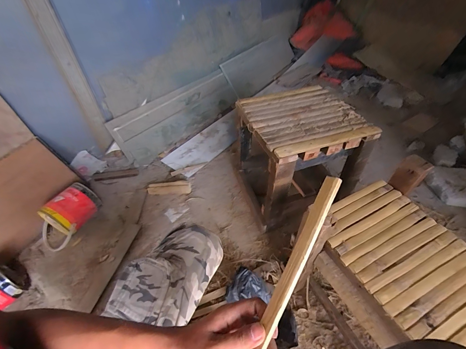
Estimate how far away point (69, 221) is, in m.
0.846
